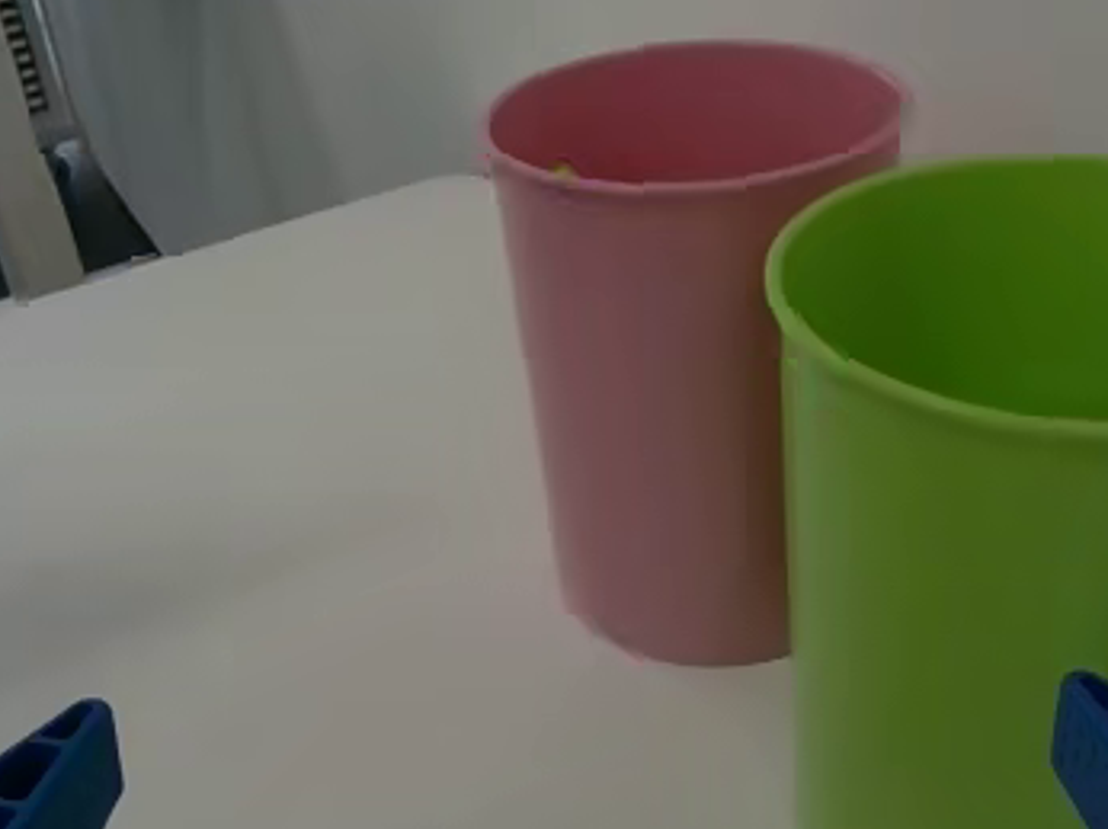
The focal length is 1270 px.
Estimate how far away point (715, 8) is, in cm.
70.4
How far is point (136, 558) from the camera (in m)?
0.636
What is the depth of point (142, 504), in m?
0.678
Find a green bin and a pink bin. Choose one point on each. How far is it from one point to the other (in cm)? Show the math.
Green bin: pixel (1058, 616), depth ~ 30.9 cm
Pink bin: pixel (667, 363), depth ~ 45.6 cm
Difference across the image ~ 10.6 cm
Depth difference = 45.6 - 30.9 = 14.7 cm
Distance = sqrt(difference across the image**2 + depth difference**2) = sqrt(10.6**2 + 14.7**2) = 18.1 cm
